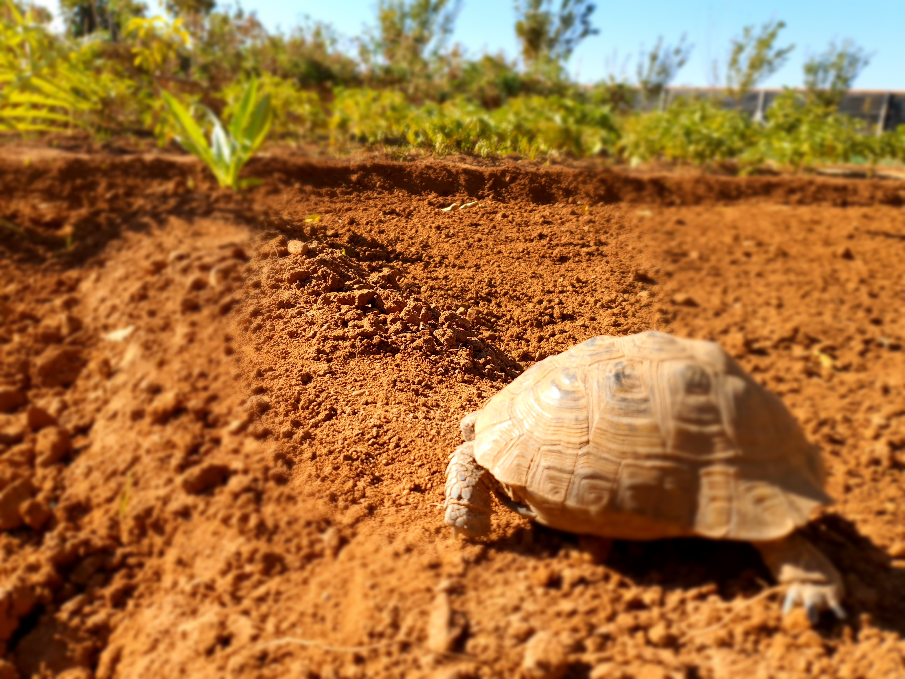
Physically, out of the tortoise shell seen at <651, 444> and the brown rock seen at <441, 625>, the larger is the tortoise shell.
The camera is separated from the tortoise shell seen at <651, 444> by 303 mm.
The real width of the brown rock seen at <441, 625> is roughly 15 mm.
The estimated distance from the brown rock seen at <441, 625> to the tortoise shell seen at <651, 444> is 131 mm.
